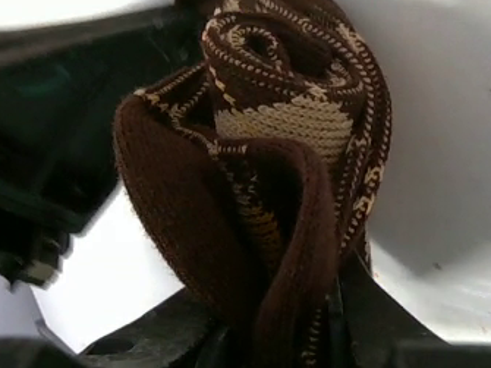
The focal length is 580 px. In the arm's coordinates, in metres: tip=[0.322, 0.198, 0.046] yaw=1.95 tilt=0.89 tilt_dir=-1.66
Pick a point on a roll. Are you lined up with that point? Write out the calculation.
Roll: pixel (274, 98)
Going straight down, the gripper lands at: (389, 190)
Offset right in the picture: about 0.015 m (measured parallel to the ground, though from here the point appears left of the landing spot)
Offset up in the picture: about 0.048 m
Picture right, in the arm's axes = (cos(yaw), sin(yaw)) = (cos(1.95), sin(1.95)) = (-0.370, 0.929)
Picture up, in the arm's axes = (-sin(yaw), cos(yaw)) = (-0.929, -0.370)
Move = offset right * picture right + offset up * picture up = 0.015 * (-0.370, 0.929) + 0.048 * (-0.929, -0.370) = (-0.050, -0.004) m
New position = tip + move = (0.322, 0.198) + (-0.050, -0.004) = (0.272, 0.194) m
Distance to move = sqrt((-0.050)^2 + (-0.004)^2) = 0.050 m
Lined up (within 0.02 m)? 0.050 >= 0.02, so no
